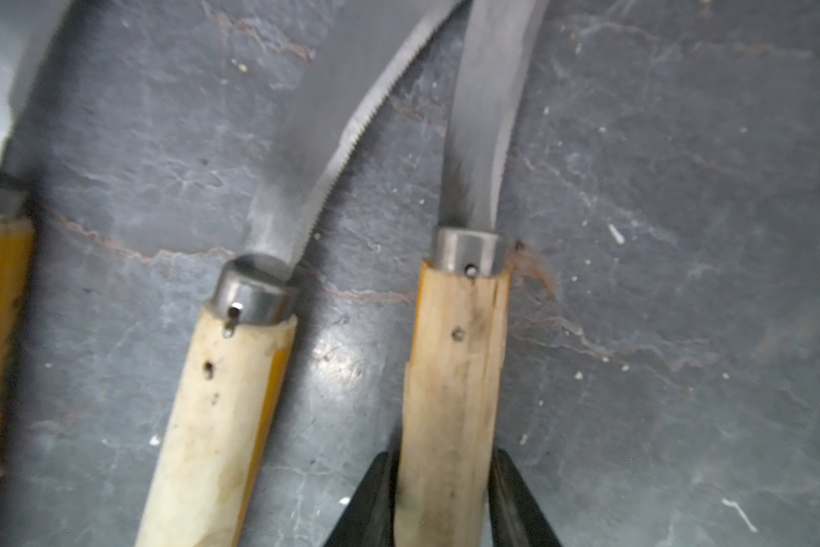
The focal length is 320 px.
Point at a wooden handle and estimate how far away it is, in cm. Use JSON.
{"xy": [462, 307], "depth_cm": 6.8}
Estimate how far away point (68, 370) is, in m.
0.092
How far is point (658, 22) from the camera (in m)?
0.073
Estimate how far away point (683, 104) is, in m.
0.077
